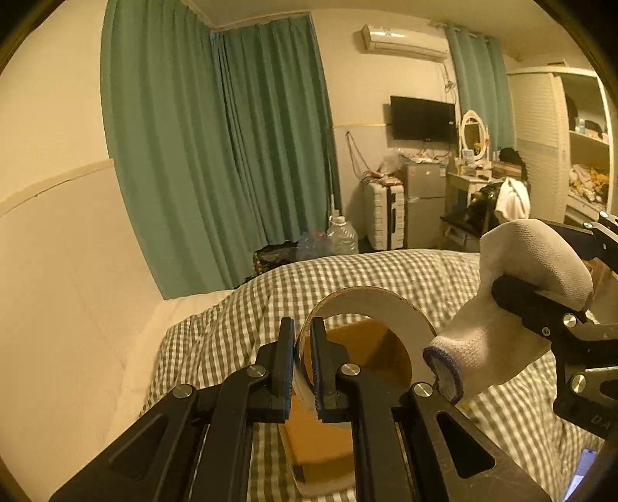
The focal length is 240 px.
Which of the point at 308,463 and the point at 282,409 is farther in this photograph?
the point at 308,463

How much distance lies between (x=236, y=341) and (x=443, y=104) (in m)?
2.553

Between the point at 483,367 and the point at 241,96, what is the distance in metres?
2.411

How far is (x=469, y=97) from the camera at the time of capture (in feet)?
4.896

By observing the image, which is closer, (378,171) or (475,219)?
(475,219)

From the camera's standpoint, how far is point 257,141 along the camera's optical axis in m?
1.981

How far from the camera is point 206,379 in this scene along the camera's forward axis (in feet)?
1.221

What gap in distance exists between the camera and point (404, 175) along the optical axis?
1739 mm

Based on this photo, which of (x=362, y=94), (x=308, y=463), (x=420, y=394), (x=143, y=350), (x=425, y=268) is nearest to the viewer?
(x=420, y=394)

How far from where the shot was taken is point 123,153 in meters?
0.621

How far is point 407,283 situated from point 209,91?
1.971m

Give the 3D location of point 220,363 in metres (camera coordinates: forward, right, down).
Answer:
(0.391, -0.144, 0.183)

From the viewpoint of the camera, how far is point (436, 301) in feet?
1.403

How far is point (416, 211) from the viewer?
1.805 m

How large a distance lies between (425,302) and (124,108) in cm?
115.6

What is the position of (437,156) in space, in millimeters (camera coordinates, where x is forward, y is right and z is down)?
(1891, 1363, -1059)

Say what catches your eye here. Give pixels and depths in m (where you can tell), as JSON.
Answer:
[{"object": "brown cardboard box", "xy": [328, 436]}, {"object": "checked bedcover", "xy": [347, 277], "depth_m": 0.488}]

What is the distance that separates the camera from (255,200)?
220.8 cm
